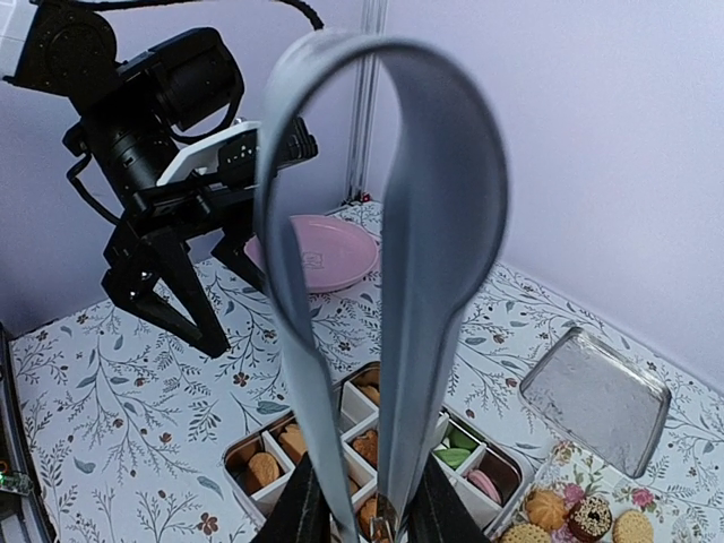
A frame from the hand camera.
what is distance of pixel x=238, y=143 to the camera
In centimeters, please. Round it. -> Maybe 19 cm.
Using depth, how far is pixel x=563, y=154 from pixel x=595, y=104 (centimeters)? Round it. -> Close to 9 cm.
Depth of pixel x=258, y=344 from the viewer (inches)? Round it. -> I'd estimate 17 in.
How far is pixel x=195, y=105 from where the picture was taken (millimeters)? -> 235 mm from the camera.
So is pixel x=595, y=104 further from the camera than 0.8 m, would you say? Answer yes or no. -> no
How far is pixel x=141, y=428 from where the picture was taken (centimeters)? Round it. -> Around 31 cm.
